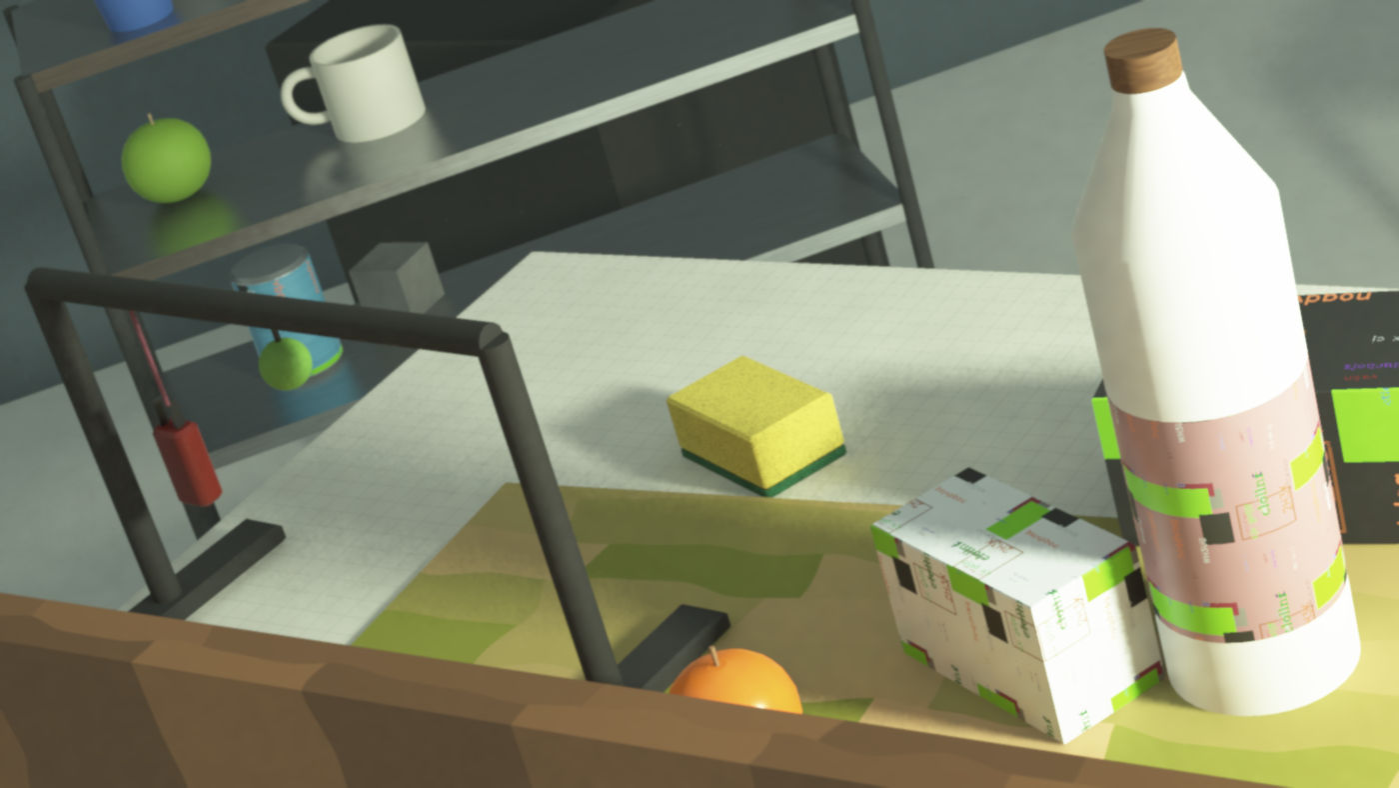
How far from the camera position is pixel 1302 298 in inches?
56.08

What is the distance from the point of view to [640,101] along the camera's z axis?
8.224 feet

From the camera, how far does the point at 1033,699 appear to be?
1.305 metres

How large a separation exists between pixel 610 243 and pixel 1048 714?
1454 mm

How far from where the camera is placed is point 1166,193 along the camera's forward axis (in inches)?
46.31

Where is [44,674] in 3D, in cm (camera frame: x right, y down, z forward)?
(-18.0, 7.7, 78.8)

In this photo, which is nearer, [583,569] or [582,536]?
[583,569]

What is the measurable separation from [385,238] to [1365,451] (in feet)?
6.777

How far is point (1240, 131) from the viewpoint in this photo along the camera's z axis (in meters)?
3.943

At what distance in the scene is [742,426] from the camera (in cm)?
156.5

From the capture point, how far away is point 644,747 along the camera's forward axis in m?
0.665

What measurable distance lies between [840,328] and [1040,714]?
1.525 feet

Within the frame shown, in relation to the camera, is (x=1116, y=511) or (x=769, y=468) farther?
(x=769, y=468)

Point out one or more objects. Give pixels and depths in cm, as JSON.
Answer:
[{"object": "ball", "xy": [285, 364], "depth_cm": 141.6}, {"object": "plug", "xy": [185, 456], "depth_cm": 152.4}]

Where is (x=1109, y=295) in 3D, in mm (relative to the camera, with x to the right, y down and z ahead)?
(172, -41, 1202)

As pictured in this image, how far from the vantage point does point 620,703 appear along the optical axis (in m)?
0.683

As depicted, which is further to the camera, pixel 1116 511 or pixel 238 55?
pixel 238 55

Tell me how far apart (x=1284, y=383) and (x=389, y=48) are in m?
1.456
